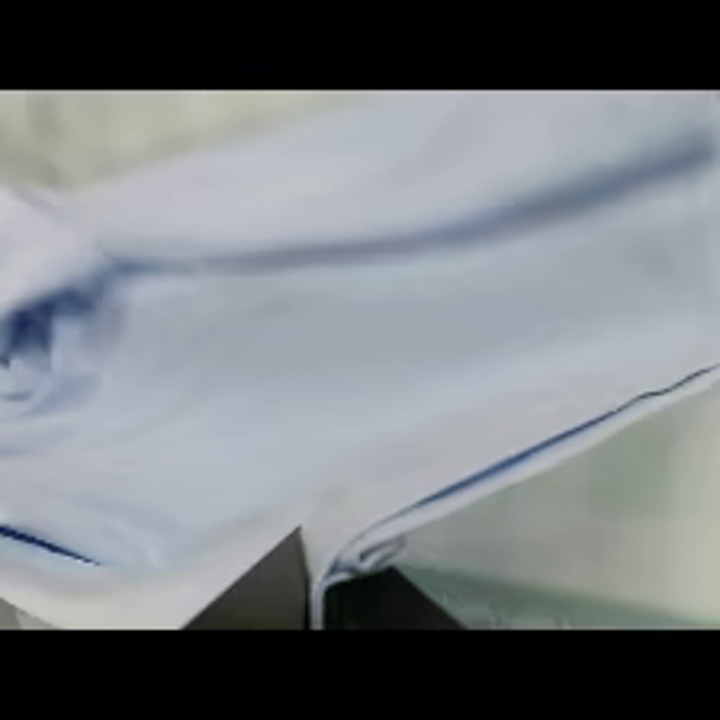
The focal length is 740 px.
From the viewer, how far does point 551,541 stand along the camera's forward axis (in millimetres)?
369

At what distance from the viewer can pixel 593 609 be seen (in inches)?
14.15

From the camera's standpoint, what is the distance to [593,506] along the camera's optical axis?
1.171ft

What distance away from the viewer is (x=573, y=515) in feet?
1.188

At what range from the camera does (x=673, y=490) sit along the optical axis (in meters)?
0.338

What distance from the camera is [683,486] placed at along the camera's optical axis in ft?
1.101

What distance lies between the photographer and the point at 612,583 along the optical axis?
0.355m

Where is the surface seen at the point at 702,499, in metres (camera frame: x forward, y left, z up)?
(0.332, -0.175, -0.045)

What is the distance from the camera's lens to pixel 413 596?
143mm

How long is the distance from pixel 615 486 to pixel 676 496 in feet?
0.086

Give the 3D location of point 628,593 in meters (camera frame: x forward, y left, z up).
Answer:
(0.351, -0.150, -0.092)

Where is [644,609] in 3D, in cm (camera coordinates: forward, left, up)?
(34.6, -15.5, -9.8)

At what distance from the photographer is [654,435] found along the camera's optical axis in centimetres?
33.8
